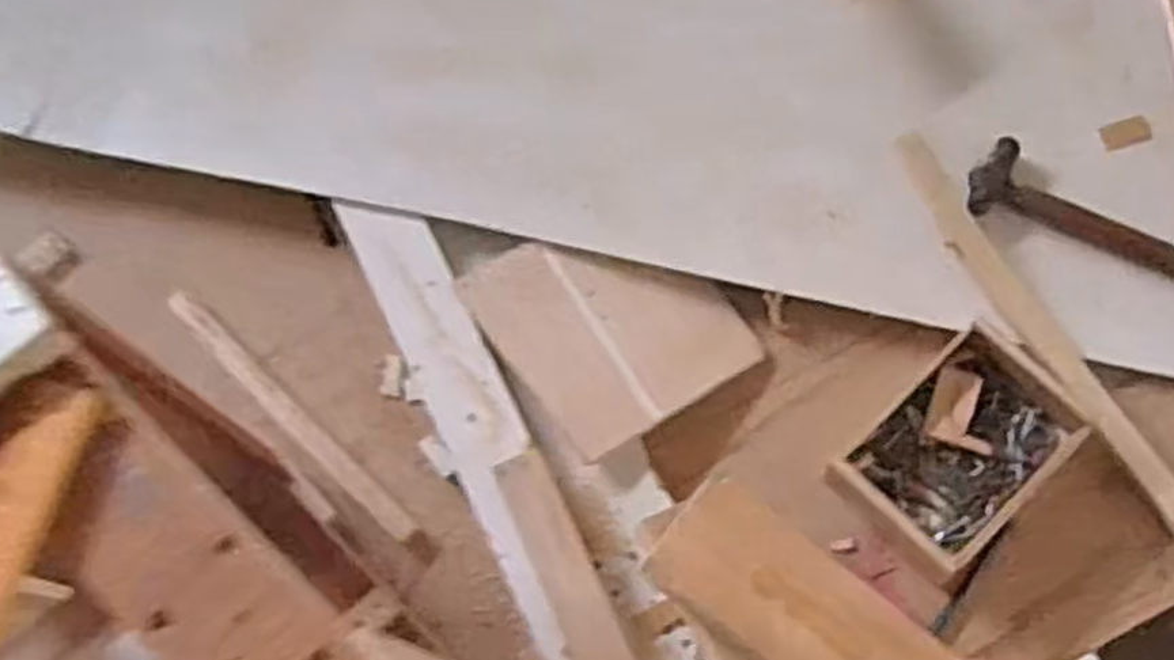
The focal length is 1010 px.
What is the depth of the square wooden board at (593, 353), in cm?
70.4
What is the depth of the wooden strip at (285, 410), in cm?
70.7
